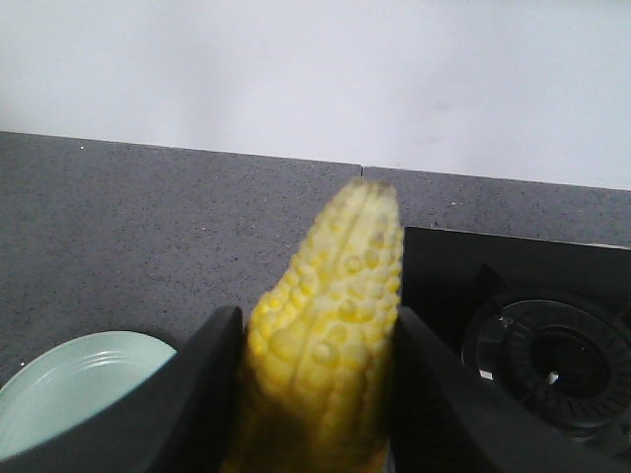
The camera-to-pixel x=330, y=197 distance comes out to 63.5 cm.
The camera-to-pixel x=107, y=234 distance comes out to 59.9 cm.
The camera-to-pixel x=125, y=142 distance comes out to 71.3 cm.
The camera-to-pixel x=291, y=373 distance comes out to 9.8 cm.
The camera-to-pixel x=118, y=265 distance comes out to 56.6 cm.
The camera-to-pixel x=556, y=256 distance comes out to 56.0 cm.
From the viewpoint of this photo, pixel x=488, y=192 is 63.8 cm away.
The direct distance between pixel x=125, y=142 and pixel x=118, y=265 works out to 22.6 cm.
